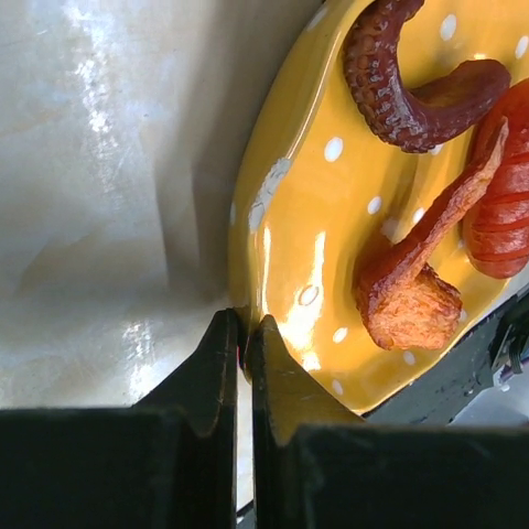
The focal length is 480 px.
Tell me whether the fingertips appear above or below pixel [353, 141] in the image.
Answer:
Below.
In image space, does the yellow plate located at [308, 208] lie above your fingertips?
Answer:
Yes.
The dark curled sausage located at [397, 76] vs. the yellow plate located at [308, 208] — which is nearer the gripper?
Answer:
The yellow plate.
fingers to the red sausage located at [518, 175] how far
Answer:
~11.4 cm.
